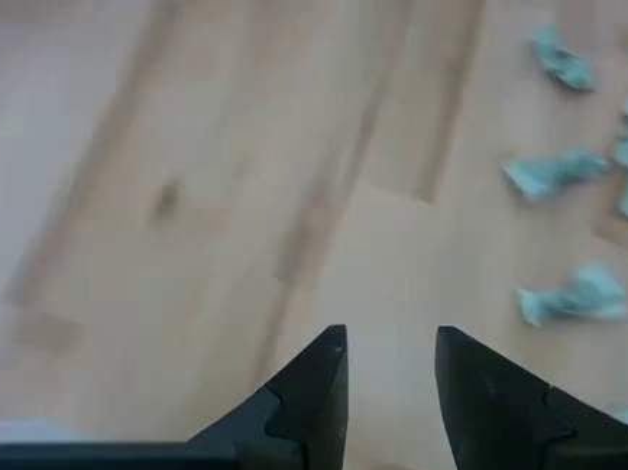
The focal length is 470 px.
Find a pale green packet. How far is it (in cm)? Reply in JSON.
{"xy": [593, 297], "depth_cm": 23.1}
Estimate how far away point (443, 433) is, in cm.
21.4
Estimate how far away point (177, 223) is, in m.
0.225
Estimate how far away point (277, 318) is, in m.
0.218
